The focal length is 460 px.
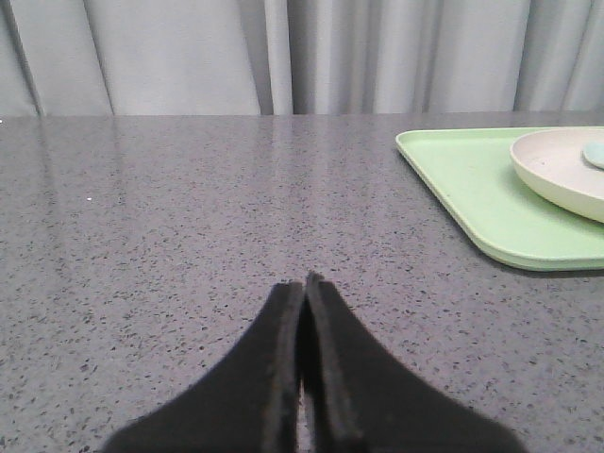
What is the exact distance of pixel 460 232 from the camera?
0.320m

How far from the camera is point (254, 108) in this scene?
24.78 inches

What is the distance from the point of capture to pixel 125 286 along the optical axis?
0.264m

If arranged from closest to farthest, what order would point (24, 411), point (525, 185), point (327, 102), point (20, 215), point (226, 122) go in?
point (24, 411) < point (20, 215) < point (525, 185) < point (226, 122) < point (327, 102)

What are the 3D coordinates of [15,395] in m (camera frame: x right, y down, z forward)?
(-0.119, 0.079, 0.193)

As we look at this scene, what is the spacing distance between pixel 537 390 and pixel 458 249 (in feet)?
0.378

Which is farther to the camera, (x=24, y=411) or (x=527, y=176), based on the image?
(x=527, y=176)

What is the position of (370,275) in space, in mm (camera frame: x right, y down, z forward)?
(40, 41, 272)

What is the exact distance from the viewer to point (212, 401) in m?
0.066

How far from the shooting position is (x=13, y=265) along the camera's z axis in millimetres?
285

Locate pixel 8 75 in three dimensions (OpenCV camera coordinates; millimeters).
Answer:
(-371, -164, 589)

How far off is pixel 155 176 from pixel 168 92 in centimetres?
23.2

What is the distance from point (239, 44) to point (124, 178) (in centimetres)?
26.7

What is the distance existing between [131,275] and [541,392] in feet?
0.718

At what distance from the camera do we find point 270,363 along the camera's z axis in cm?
7.8

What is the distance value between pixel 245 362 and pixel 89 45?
1.999ft

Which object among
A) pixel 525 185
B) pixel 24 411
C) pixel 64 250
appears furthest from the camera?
pixel 525 185

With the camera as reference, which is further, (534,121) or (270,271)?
(534,121)

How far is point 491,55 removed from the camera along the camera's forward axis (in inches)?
24.45

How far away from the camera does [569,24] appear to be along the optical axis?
60.5 centimetres

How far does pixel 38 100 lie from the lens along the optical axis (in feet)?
2.003

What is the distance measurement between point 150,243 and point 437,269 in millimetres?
185

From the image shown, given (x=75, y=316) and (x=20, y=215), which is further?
(x=20, y=215)
